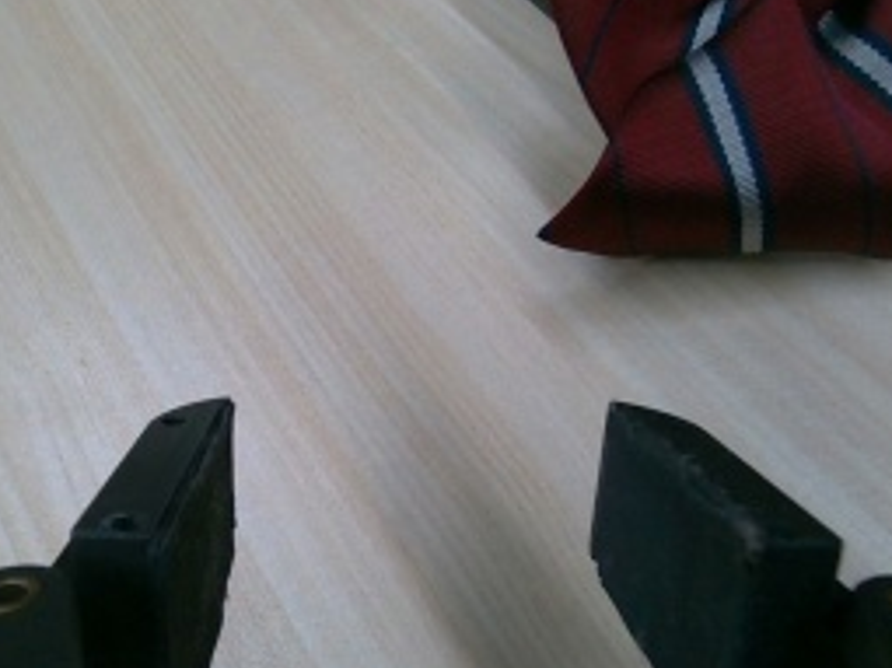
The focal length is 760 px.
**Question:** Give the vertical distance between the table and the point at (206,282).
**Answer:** About 0 in.

